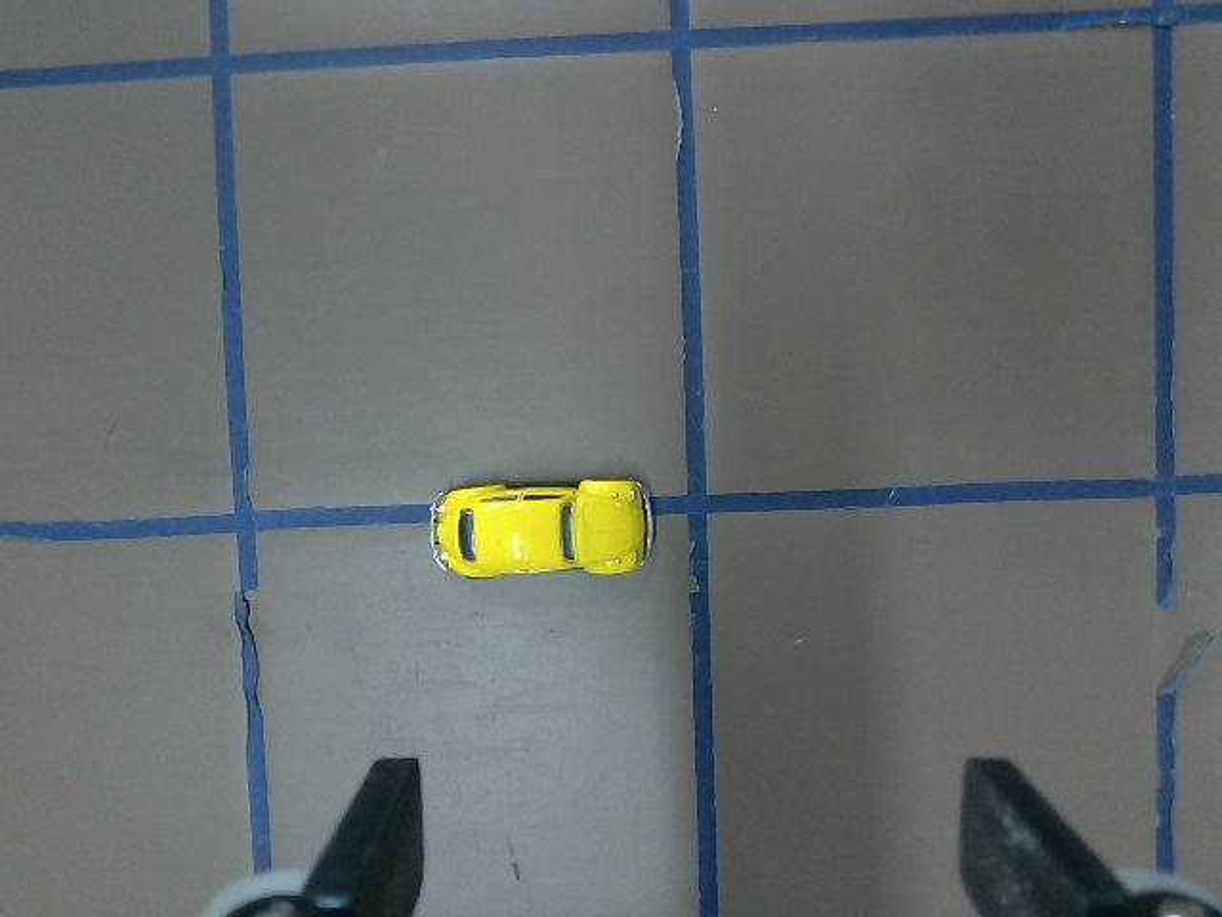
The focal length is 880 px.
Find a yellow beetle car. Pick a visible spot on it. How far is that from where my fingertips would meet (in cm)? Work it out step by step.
Where the fingertips would meet: pixel (684, 779), depth ≈ 16.0 cm
Yellow beetle car: pixel (493, 530), depth ≈ 44.1 cm
Forward = object depth − fingertip depth = 44.1 − 16.0 = 28.1 cm
Right of the fingertips ≈ -7.5 cm
Down from the fingertips ≈ -2.2 cm
Total distance = √(forward² + right² + down²) = √(28.1² + (-7.5)² + (-2.2)²) = 29.2 cm
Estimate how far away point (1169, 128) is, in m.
0.449
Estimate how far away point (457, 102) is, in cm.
46.0
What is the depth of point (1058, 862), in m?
0.114
